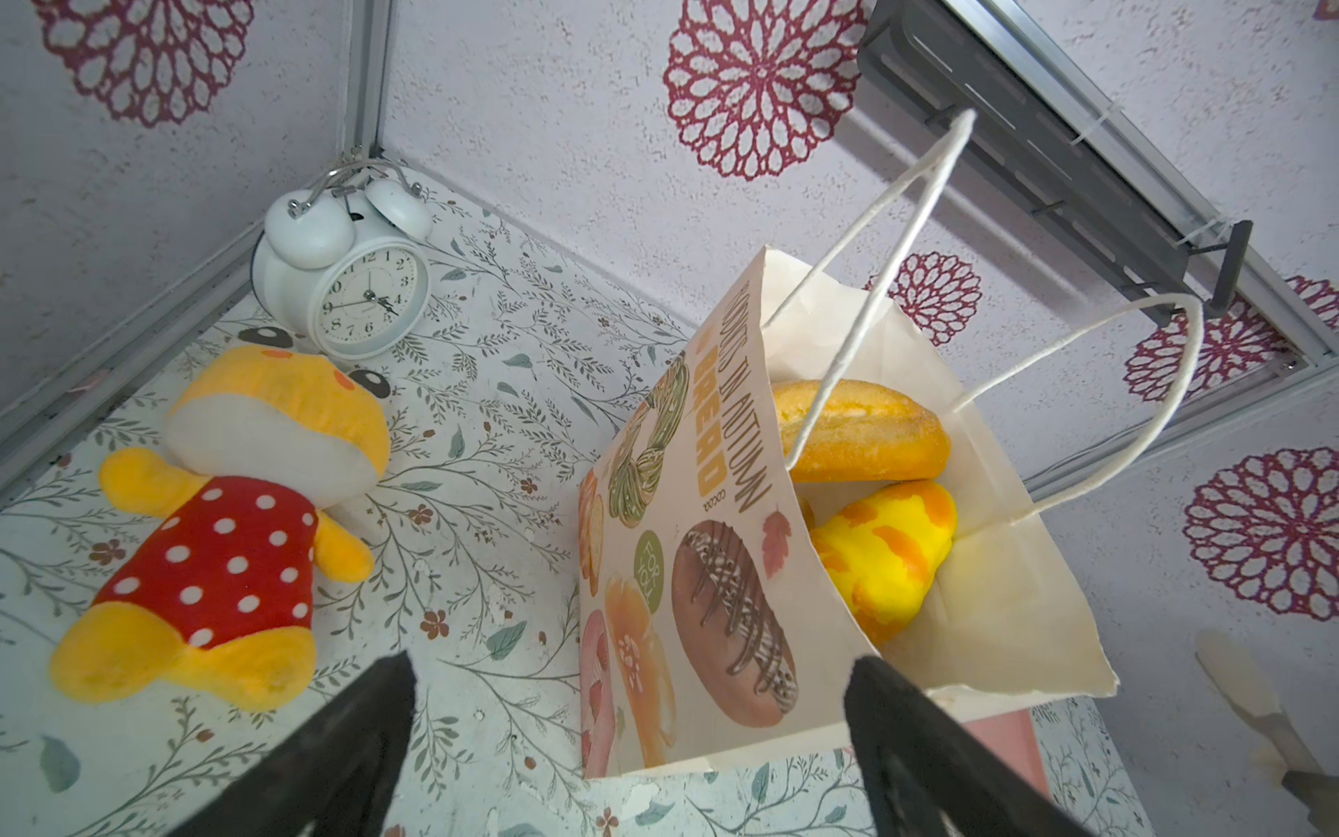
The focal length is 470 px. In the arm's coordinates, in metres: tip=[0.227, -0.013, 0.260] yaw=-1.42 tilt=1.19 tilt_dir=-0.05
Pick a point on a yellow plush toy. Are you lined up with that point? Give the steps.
Yellow plush toy: at (276, 437)
Spot straight below the gripper: (420, 773)
Gap right in the image ≈ -0.123 m
Gap up in the image ≈ 0.137 m
Image right, in the arm's axes = (cos(yaw), sin(yaw)) = (cos(-1.42), sin(-1.42)) = (0.150, -0.989)
Image up, in the arm's axes = (-sin(yaw), cos(yaw)) = (0.989, 0.150)
Move = gap right × image right + gap up × image up = -0.123 × (0.150, -0.989) + 0.137 × (0.989, 0.150) = (0.117, 0.142) m
New position = tip + move = (0.227, -0.013) + (0.117, 0.142) = (0.344, 0.129) m
Length of the move = √(0.117² + 0.142²) = 0.184 m
Lined up (within 0.02 m)? 0.184 ≥ 0.02, so no
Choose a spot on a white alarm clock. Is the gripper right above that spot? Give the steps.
White alarm clock: at (337, 259)
Spot straight below the gripper: (420, 773)
Gap right in the image ≈ -0.133 m
Gap up in the image ≈ 0.252 m
Image right, in the arm's axes = (cos(yaw), sin(yaw)) = (cos(-1.42), sin(-1.42)) = (0.150, -0.989)
Image up, in the arm's axes = (-sin(yaw), cos(yaw)) = (0.989, 0.150)
Move = gap right × image right + gap up × image up = -0.133 × (0.150, -0.989) + 0.252 × (0.989, 0.150) = (0.229, 0.169) m
New position = tip + move = (0.227, -0.013) + (0.229, 0.169) = (0.456, 0.156) m
Length of the move = √(0.229² + 0.169²) = 0.285 m
Lined up (within 0.02 m)? 0.285 ≥ 0.02, so no
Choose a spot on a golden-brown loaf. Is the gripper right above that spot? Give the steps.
Golden-brown loaf: at (876, 437)
Spot straight below the gripper: (420, 773)
Gap right in the image ≈ 0.160 m
Gap up in the image ≈ 0.125 m
Image right, in the arm's axes = (cos(yaw), sin(yaw)) = (cos(-1.42), sin(-1.42)) = (0.150, -0.989)
Image up, in the arm's axes = (-sin(yaw), cos(yaw)) = (0.989, 0.150)
Move = gap right × image right + gap up × image up = 0.160 × (0.150, -0.989) + 0.125 × (0.989, 0.150) = (0.148, -0.139) m
New position = tip + move = (0.227, -0.013) + (0.148, -0.139) = (0.375, -0.152) m
Length of the move = √(0.148² + (-0.139)²) = 0.203 m
Lined up (within 0.02 m)? 0.203 ≥ 0.02, so no
